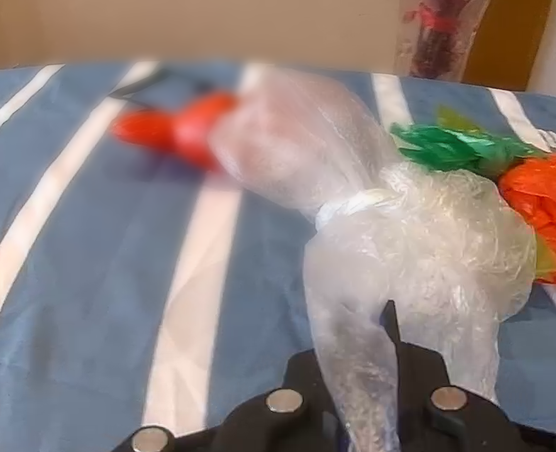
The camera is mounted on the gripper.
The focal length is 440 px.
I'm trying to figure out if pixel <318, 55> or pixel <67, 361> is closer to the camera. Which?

Pixel <67, 361>.

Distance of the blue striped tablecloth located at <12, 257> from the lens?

24.1 centimeters.

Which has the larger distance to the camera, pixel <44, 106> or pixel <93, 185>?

Pixel <44, 106>.

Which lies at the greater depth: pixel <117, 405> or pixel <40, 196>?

Pixel <40, 196>.

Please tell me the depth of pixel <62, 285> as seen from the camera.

22.8 centimeters.

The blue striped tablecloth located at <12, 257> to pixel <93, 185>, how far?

8.1 centimeters.

